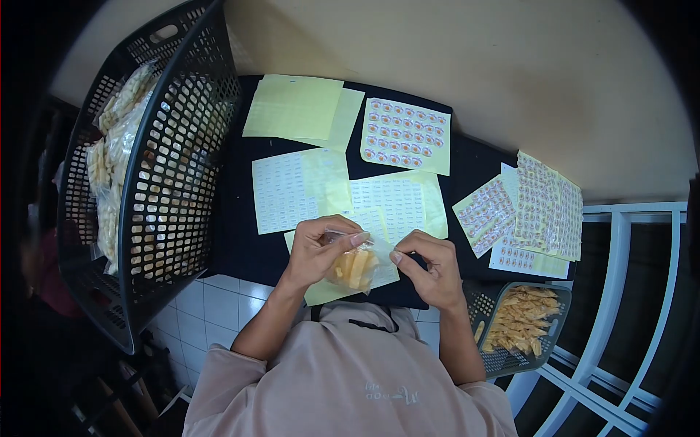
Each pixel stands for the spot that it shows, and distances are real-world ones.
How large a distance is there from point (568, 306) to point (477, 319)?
1.800 feet

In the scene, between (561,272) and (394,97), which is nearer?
(394,97)

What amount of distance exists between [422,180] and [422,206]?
5.9 cm

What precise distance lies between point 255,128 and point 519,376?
1677 mm

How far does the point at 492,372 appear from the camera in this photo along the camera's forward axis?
0.770 m

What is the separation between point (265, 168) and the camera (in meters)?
0.445

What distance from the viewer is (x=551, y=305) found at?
745 mm

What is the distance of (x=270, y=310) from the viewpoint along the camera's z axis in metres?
0.298

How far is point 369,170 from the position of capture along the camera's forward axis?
18.32 inches

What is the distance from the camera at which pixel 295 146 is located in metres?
0.451

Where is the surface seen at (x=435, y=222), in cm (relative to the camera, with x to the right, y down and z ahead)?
(16.2, -1.6, 47.8)

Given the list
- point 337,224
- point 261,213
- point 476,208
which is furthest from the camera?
point 476,208

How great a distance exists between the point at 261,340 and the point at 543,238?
846 mm

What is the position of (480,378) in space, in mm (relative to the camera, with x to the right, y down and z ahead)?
(216, 273, 301)

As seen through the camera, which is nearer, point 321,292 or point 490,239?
point 321,292

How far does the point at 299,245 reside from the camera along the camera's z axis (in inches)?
10.89

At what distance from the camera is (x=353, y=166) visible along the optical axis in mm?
461

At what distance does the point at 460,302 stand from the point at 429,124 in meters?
0.407

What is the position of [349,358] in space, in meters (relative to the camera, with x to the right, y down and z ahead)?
(-0.015, 0.154, 0.237)

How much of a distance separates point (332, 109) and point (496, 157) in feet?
1.638

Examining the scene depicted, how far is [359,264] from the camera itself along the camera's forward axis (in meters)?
0.303

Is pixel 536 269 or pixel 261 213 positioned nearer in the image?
pixel 261 213

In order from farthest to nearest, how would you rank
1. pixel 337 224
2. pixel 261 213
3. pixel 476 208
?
pixel 476 208 → pixel 261 213 → pixel 337 224
